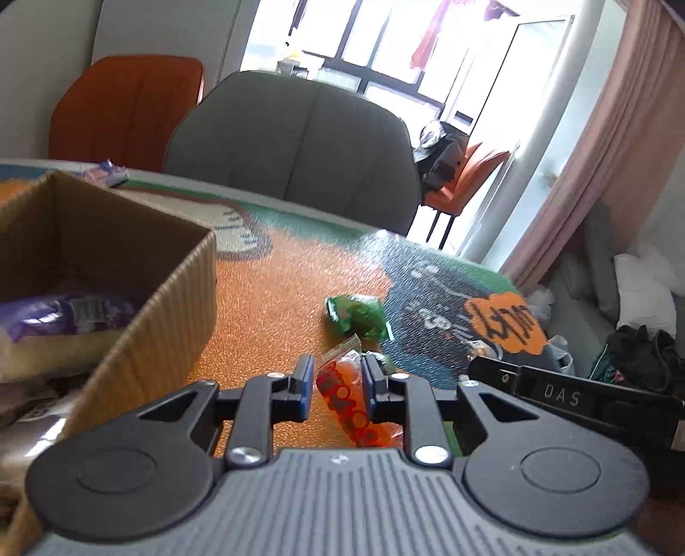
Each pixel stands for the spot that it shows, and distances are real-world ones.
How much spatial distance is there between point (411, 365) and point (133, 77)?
0.879 m

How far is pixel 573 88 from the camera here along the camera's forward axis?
1106mm

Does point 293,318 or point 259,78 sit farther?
point 259,78

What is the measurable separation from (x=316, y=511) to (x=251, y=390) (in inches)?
2.07

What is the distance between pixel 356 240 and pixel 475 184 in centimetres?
153.6

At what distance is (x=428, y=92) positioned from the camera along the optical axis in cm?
255.2

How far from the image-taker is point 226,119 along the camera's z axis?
1.618 feet

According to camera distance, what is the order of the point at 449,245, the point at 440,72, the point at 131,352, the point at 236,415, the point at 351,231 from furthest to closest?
the point at 440,72
the point at 449,245
the point at 351,231
the point at 131,352
the point at 236,415

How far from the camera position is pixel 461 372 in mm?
281

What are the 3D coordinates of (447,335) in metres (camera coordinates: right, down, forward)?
(0.113, 0.051, 0.317)

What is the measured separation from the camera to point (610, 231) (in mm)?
1420

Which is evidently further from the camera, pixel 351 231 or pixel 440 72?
pixel 440 72

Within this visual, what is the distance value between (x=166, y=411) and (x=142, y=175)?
419 millimetres

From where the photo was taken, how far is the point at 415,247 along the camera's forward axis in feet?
1.452

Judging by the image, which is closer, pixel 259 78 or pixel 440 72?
pixel 259 78

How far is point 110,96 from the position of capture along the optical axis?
0.540 m

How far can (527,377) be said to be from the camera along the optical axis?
118 mm

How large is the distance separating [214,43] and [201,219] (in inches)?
24.63

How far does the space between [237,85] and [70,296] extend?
0.522 m

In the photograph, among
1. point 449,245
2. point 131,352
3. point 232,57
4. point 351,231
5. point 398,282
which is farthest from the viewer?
point 449,245

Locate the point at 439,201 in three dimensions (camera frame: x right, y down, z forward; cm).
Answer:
(56.0, -47.9, 169.4)

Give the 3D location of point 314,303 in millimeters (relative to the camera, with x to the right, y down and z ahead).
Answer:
(-23, 15, 290)

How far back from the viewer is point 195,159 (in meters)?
0.487
